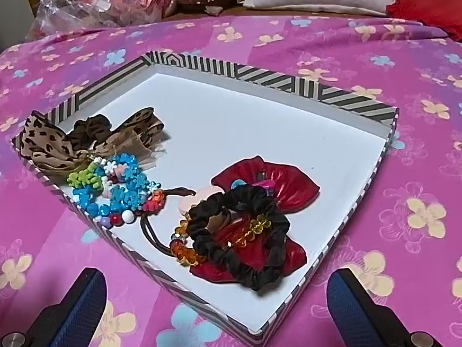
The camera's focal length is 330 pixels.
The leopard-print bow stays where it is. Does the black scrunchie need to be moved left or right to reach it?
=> Left
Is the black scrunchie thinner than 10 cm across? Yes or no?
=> Yes
